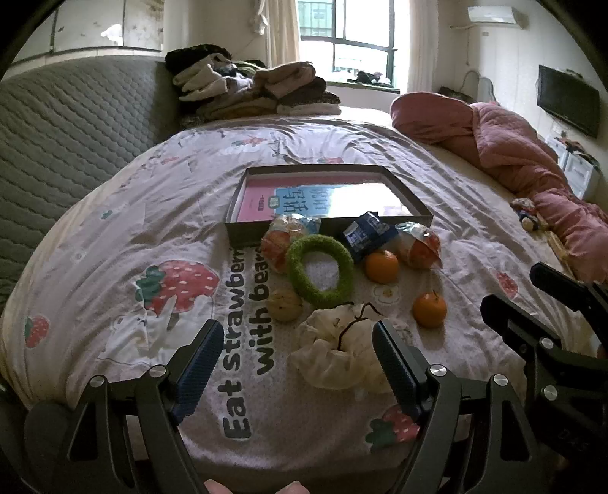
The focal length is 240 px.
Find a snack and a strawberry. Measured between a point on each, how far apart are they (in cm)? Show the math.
Snack: at (285, 228), depth ~ 25.5 cm
Strawberry: at (186, 280), depth ~ 25.7 cm
Gap in the image plane ~ 13.3 cm
Depth gap = 25.7 - 25.5 = 0.2 cm
Straight-line distance = sqrt(gap in the image plane**2 + depth gap**2) = sqrt(13.3**2 + 0.2**2) = 13.3 cm
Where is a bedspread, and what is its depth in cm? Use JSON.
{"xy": [260, 429], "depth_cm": 15.5}
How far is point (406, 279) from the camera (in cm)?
26.1
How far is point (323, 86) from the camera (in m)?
1.094
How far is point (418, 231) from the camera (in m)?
0.252
